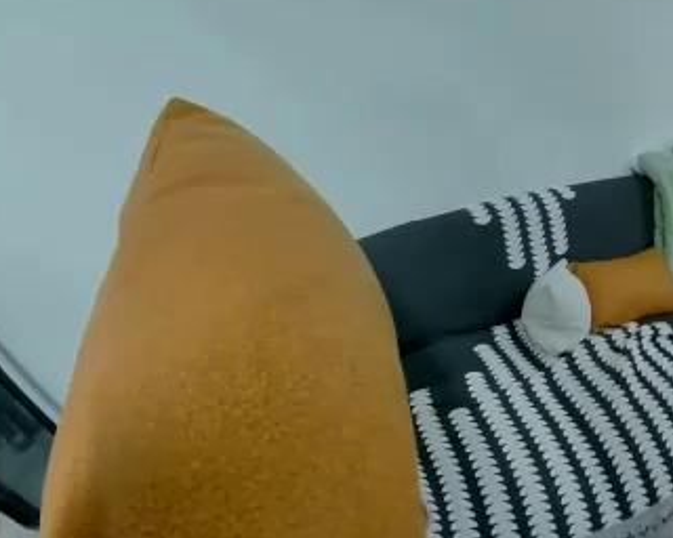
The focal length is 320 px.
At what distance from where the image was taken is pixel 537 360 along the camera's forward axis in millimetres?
711

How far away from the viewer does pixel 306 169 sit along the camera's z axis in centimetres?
76.6

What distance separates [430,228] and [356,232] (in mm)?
179

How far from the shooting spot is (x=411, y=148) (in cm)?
78.6

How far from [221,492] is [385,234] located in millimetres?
810

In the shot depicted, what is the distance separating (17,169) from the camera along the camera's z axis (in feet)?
1.99

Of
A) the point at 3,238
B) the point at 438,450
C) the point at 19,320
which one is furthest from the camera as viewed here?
the point at 19,320

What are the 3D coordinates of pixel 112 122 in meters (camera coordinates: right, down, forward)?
(-0.487, -0.382, 0.641)

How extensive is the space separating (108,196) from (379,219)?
26.84 inches

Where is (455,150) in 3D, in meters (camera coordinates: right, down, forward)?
(0.286, -0.289, 0.800)

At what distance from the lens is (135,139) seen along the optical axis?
0.67 m

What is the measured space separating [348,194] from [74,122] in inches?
26.81

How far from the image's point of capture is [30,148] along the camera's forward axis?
23.62 inches

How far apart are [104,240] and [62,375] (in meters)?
0.62

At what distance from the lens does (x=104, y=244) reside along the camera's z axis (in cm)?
73.5

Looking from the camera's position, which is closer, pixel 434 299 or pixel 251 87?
pixel 251 87

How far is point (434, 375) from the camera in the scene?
73.3 cm

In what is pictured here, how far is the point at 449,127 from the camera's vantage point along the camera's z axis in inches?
30.67

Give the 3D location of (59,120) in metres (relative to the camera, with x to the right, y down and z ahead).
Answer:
(-0.622, -0.420, 0.604)

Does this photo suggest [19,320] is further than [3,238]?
Yes

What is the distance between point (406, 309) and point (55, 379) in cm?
126.0

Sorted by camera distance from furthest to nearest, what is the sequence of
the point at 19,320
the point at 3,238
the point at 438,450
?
the point at 19,320
the point at 3,238
the point at 438,450

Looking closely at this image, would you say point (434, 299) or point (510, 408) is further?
point (434, 299)
